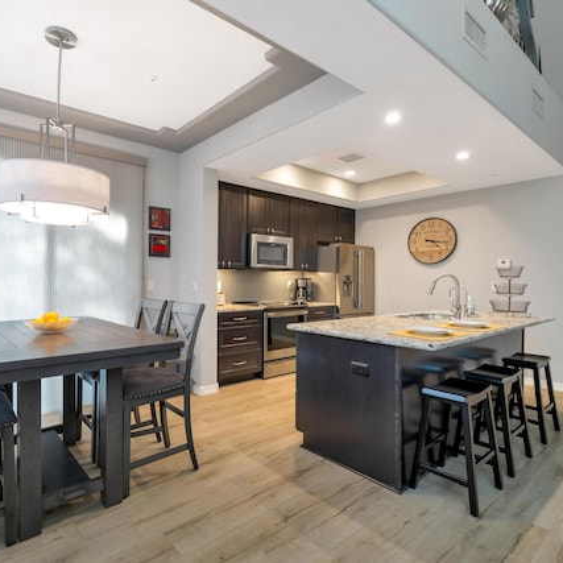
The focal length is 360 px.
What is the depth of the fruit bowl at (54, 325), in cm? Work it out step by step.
Opposite edges: (25, 322), (76, 320)
Physical span ≈ 30.8 cm
Span in pixels = √((76 − 25)² + (322 − 320)²) = 51 px
Distance from the camera = focal length × physical span ÷ span in pixels = 360 × 30.8 ÷ 51 = 217.4 cm
